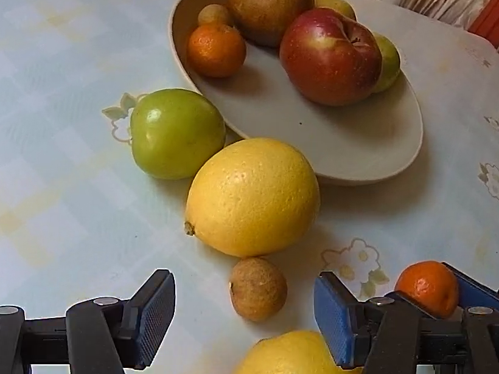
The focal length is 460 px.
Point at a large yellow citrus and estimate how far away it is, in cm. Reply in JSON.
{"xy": [252, 199], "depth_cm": 19.4}
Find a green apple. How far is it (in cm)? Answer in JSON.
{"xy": [175, 128], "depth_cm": 21.0}
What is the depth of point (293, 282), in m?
0.232
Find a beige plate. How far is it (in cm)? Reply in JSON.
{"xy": [367, 141], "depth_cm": 31.5}
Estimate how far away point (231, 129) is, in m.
0.248
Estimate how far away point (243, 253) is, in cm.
20.5
